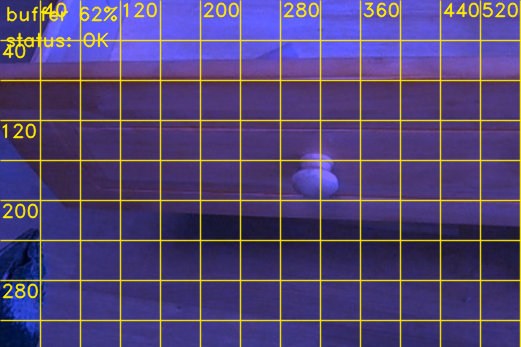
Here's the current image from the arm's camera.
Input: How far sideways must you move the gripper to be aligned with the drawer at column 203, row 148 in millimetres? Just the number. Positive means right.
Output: -25
